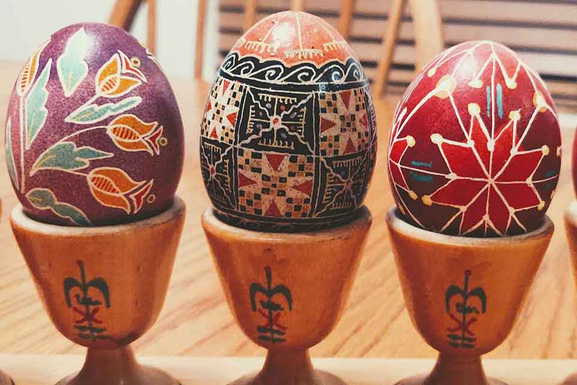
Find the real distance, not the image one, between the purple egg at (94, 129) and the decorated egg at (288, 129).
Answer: roughly 4.7 cm
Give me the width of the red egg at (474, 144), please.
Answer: roughly 4.1 cm
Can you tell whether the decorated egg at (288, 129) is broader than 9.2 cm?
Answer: no
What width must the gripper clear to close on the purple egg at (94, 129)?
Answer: roughly 4.3 cm
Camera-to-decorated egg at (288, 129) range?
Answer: roughly 28.1 cm
